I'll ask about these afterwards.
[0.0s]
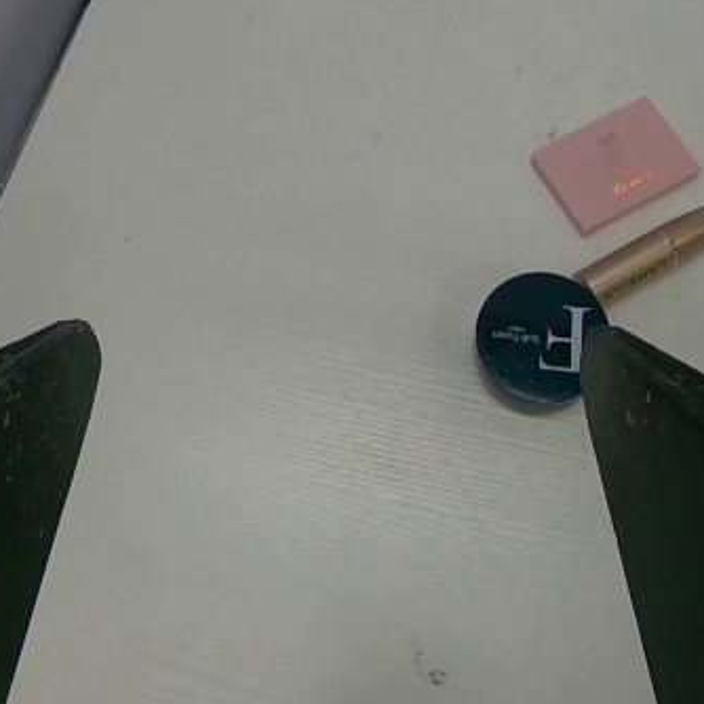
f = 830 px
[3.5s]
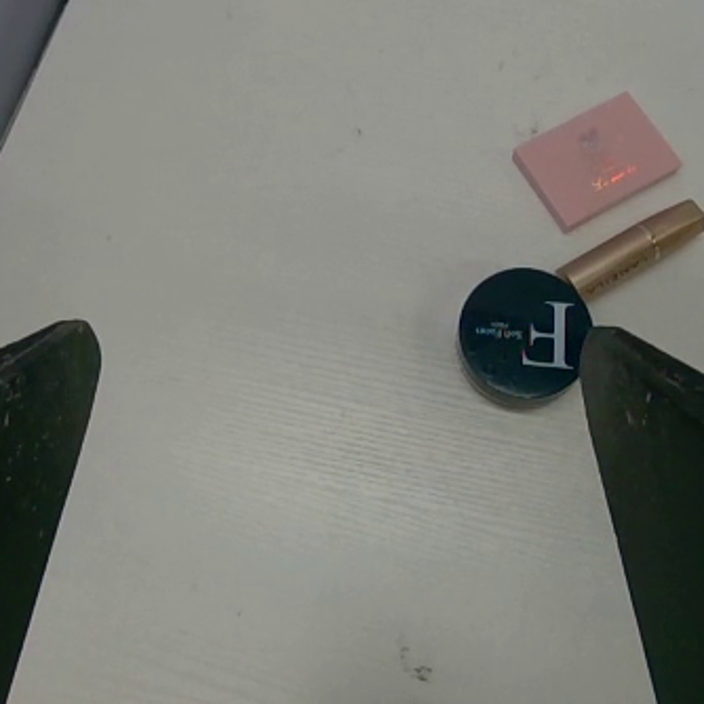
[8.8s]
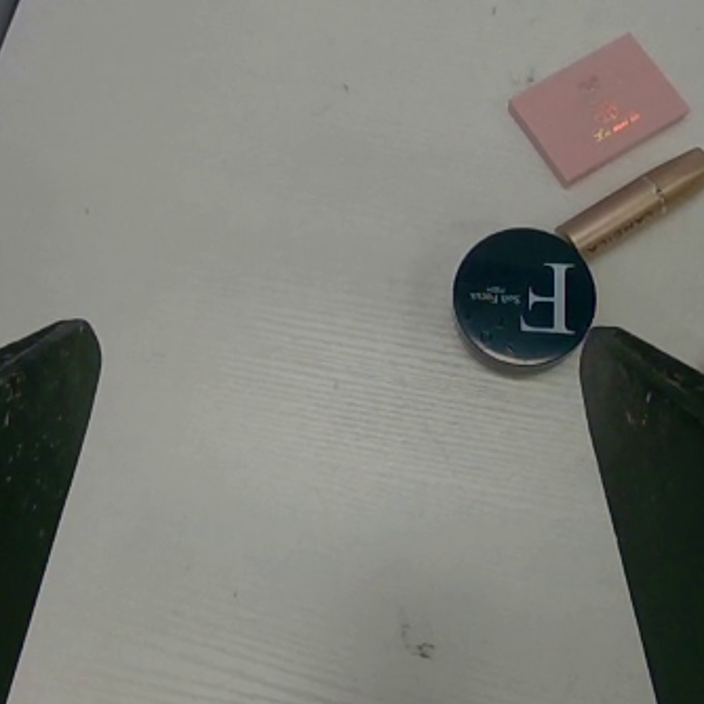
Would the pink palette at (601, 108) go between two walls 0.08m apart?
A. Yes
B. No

A

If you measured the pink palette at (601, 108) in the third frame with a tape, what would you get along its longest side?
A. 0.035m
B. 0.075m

B

